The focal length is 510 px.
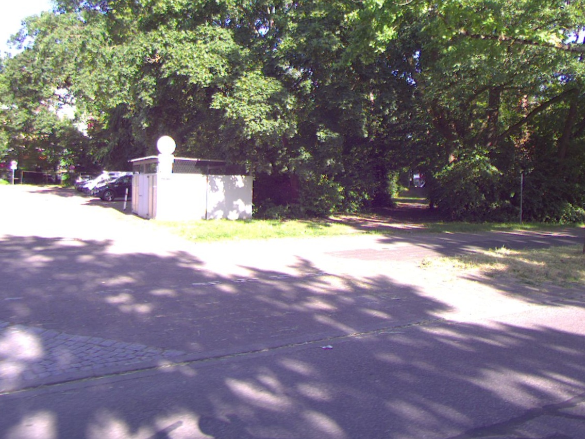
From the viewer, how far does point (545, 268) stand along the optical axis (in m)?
9.78

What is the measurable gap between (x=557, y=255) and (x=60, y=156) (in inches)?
2672

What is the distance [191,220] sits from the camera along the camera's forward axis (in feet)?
49.4

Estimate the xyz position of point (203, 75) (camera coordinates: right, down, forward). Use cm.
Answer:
(-290, -452, 1615)

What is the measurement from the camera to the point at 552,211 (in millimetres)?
23955

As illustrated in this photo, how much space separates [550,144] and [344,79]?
41.6 feet

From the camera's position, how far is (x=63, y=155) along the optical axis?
6728 centimetres

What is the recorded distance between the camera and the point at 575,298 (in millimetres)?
7559

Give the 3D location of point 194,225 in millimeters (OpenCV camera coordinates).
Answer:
(-2720, 141, 13924)

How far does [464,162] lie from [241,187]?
964 centimetres

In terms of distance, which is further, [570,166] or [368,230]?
[570,166]

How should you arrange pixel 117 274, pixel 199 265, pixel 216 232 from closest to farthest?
pixel 117 274 < pixel 199 265 < pixel 216 232

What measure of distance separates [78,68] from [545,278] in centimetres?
2559

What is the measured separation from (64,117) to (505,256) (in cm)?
5047

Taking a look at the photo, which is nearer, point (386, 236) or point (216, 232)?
point (216, 232)

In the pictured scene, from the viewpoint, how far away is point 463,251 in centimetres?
1086

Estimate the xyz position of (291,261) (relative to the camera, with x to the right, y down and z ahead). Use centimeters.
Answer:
(-3, 74, 941)

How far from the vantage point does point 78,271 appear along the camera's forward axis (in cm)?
768

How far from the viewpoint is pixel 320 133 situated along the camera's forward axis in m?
17.0

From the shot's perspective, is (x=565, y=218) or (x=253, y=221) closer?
(x=253, y=221)

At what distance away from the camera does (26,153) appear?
71737mm

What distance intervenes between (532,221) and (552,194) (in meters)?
5.84

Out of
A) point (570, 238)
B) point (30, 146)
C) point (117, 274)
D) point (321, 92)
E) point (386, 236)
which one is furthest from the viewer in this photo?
point (30, 146)
